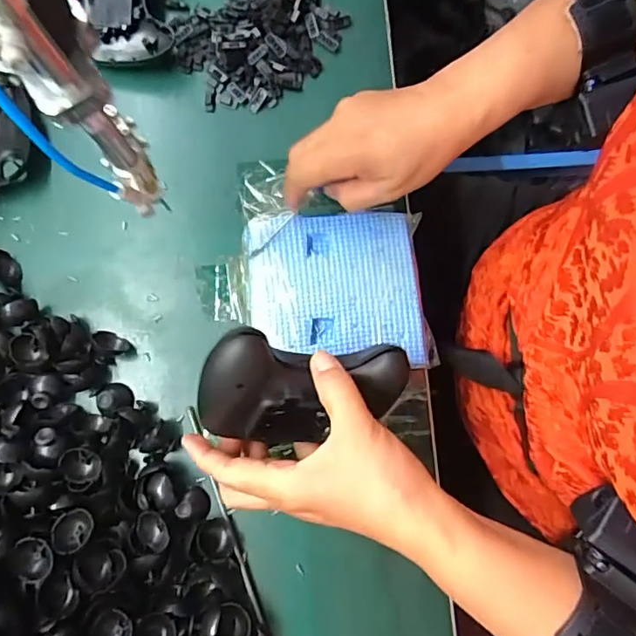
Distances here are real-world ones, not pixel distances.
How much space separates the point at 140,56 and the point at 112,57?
2.3 centimetres

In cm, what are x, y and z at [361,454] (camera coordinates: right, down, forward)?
(2.3, 7.2, 26.8)

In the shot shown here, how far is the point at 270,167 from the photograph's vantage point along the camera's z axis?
0.421 meters

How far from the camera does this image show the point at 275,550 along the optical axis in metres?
0.366

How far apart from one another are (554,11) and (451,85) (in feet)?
0.263

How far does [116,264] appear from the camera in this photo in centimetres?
41.5

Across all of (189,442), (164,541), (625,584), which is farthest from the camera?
(164,541)

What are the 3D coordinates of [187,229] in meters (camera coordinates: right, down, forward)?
(-0.108, -0.072, 0.423)

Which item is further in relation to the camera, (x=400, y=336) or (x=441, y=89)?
(x=400, y=336)

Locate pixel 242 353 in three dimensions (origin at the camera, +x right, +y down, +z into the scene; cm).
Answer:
(-3.9, 1.9, 26.5)

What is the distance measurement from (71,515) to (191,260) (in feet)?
0.662

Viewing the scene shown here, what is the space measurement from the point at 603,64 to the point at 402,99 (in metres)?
0.128

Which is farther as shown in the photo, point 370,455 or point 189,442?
point 189,442

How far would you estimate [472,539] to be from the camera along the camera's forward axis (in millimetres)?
262

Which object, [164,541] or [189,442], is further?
[164,541]

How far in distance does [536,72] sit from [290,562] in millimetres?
368

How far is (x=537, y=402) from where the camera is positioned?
1.119ft

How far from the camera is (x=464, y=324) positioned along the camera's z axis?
0.463m

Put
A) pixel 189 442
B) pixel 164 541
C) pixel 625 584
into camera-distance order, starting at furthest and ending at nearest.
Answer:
pixel 164 541
pixel 189 442
pixel 625 584

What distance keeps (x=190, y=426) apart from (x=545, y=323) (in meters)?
0.260

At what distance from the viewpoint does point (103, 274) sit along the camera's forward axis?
41.2cm

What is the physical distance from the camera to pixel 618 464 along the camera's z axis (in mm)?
231

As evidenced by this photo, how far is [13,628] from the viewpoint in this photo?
0.316 m
